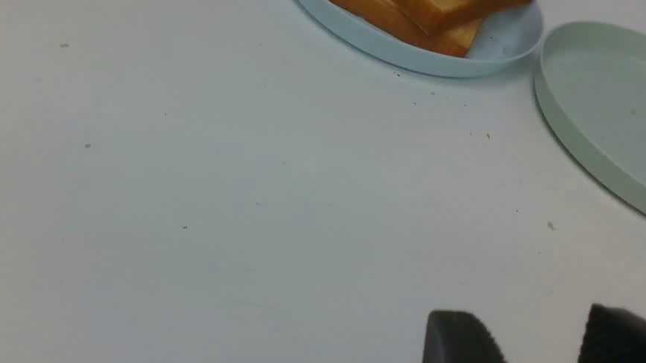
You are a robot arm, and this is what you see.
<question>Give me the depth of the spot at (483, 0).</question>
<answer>Roughly 40.6 centimeters.</answer>
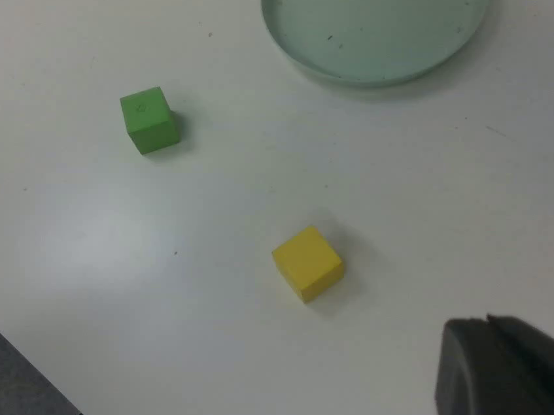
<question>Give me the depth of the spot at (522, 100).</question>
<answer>Roughly 47.3 centimeters.</answer>
